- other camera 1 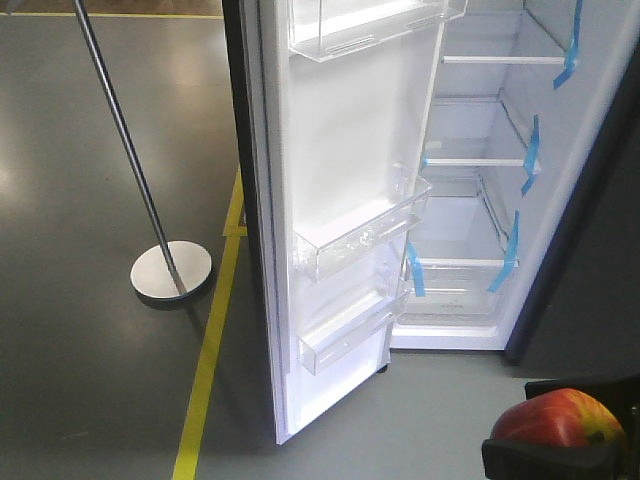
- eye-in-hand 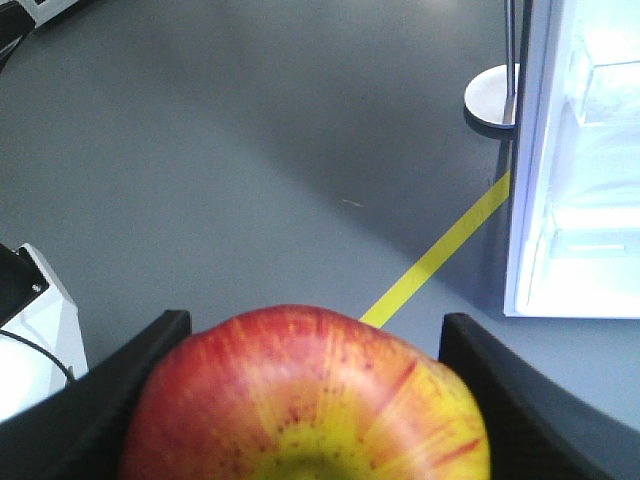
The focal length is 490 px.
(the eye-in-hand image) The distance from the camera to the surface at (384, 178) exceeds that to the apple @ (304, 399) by 1.41 metres.
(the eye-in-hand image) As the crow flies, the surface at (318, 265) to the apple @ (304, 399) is 1.27 metres.
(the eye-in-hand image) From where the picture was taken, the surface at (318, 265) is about 1.35 metres away.
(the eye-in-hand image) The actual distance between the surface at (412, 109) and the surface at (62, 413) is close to 1.67 metres.
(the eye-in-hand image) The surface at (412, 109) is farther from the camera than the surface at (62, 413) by 1.58 metres.
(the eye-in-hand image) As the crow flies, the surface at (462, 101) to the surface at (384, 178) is 0.39 metres.
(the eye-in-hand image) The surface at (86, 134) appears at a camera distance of 2.08 metres.
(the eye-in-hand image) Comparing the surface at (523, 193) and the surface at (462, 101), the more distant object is the surface at (462, 101).
